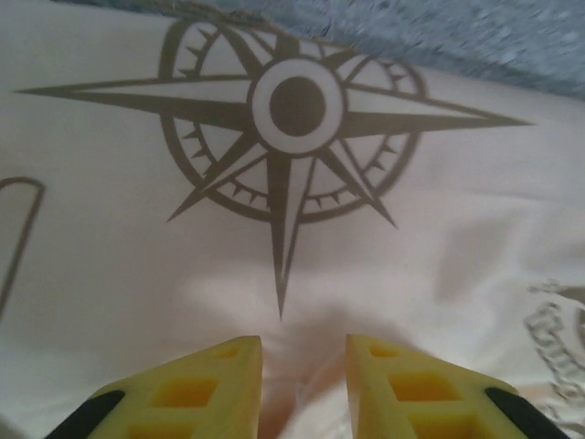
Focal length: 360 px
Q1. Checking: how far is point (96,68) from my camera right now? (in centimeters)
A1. About 9.9 centimeters.

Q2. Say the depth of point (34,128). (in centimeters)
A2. 10.1 centimeters from the camera.

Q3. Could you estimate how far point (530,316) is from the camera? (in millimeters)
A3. Maybe 134 millimeters.

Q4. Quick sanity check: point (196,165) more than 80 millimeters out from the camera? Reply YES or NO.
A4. YES

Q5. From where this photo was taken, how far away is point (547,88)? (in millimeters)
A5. About 120 millimeters from the camera.

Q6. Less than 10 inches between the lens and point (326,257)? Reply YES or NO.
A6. YES

